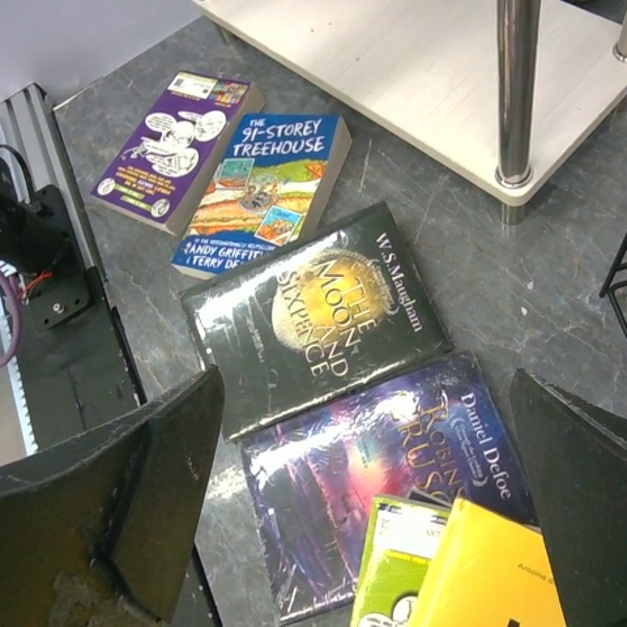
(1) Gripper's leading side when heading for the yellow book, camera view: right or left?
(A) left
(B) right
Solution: B
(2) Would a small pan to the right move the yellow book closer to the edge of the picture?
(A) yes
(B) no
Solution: B
